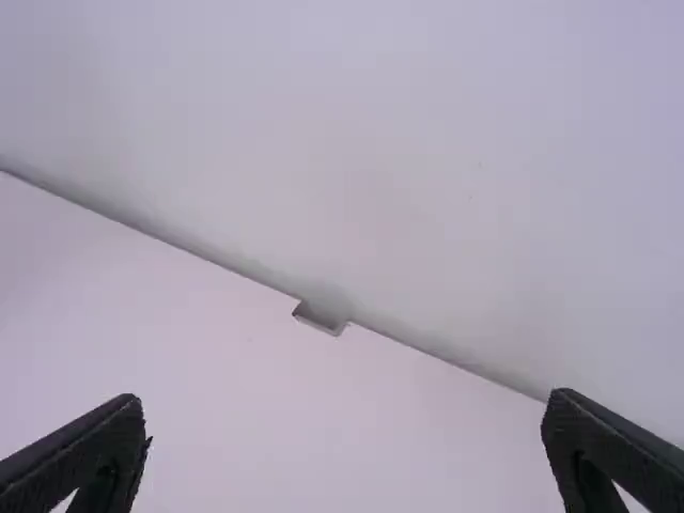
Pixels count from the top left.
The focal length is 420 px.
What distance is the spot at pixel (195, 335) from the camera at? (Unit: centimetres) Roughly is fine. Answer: 47 cm.
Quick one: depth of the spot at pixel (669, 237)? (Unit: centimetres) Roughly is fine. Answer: 34 cm.
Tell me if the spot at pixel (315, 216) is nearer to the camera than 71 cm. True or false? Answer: True.
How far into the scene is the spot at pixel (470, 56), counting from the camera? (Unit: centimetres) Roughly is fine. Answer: 33 cm.
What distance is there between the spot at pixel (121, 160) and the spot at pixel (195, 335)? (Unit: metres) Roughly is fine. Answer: 0.28 m.
